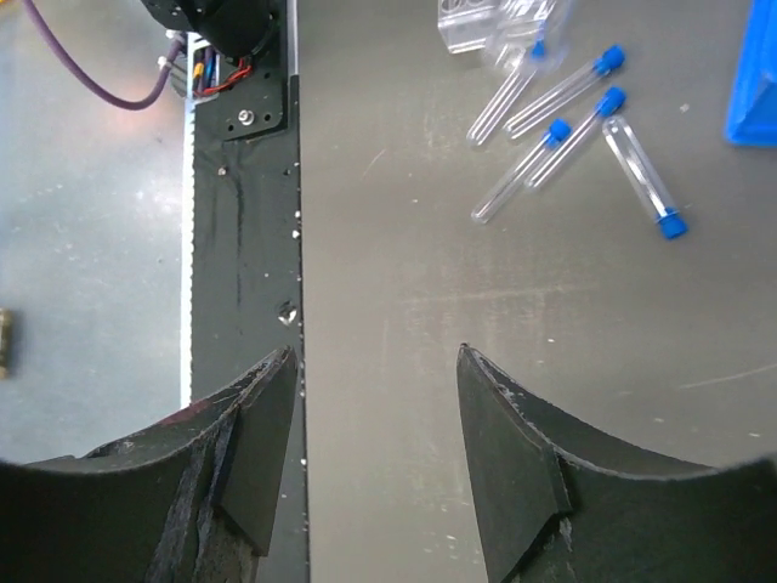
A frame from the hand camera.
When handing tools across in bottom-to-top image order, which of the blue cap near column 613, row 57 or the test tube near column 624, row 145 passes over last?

the blue cap

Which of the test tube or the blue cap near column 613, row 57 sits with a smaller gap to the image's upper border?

the blue cap

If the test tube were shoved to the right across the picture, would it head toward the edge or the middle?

the edge

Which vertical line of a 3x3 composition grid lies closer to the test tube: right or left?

right

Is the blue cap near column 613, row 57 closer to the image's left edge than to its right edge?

no

